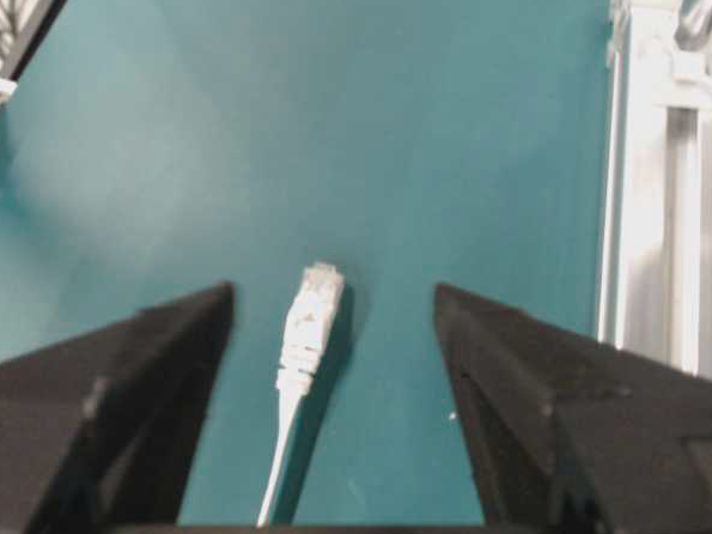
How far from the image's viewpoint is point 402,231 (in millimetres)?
246

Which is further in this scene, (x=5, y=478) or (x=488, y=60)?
(x=488, y=60)

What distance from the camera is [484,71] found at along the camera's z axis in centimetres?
26.6

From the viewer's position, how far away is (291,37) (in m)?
0.274

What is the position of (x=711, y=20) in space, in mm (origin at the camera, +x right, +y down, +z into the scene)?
(97, -67, 215)

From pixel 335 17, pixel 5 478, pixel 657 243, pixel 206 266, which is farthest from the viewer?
pixel 335 17

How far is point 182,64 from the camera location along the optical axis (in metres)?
0.271

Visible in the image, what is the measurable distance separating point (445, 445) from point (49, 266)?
0.443 ft

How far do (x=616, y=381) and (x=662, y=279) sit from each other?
0.445ft

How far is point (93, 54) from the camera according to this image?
0.274 m

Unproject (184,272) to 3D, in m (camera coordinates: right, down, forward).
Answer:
(-0.054, 0.002, 0.243)

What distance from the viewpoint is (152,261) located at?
0.245 metres

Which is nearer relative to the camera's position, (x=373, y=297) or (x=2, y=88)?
(x=373, y=297)

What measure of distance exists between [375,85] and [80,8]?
0.368 ft

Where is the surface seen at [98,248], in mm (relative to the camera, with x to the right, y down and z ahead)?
(-82, -6, 247)

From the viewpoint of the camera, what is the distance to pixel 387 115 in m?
0.261

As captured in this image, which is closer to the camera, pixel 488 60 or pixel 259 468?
pixel 259 468

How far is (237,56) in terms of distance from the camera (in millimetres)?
272

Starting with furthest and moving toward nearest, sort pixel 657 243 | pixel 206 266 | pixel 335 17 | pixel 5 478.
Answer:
pixel 335 17 > pixel 206 266 > pixel 657 243 > pixel 5 478

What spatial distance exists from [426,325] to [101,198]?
11.4cm

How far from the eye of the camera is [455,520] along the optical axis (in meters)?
0.214

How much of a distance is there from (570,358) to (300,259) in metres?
0.154
